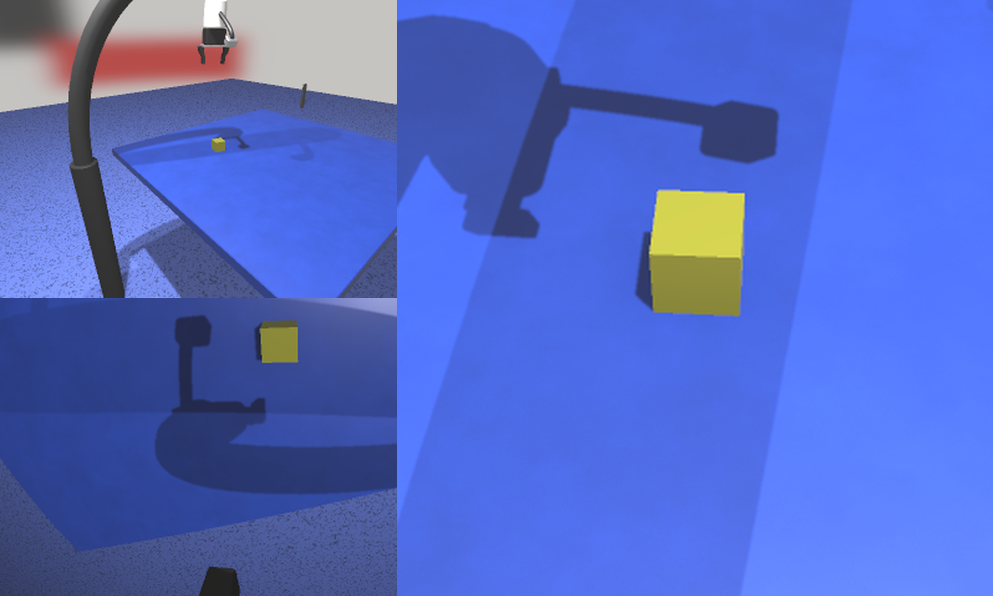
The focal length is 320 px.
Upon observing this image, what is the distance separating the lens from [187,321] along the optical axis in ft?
1.221

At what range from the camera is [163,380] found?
42.5cm

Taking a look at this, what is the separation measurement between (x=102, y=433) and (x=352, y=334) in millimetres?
387

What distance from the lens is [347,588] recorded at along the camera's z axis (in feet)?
5.468

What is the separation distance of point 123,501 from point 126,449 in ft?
0.391

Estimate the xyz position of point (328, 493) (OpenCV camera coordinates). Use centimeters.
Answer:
(20.1, 7.2, 46.2)

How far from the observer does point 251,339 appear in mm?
365

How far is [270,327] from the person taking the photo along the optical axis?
1.036ft

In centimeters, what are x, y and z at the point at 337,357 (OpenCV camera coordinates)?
(16.1, -11.1, 34.7)

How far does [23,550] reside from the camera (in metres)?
2.274

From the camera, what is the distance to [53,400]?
48.8 cm

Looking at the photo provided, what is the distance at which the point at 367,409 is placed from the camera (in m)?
0.372

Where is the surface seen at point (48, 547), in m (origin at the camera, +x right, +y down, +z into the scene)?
(-1.141, 0.681, 2.120)

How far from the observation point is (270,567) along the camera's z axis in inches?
65.80
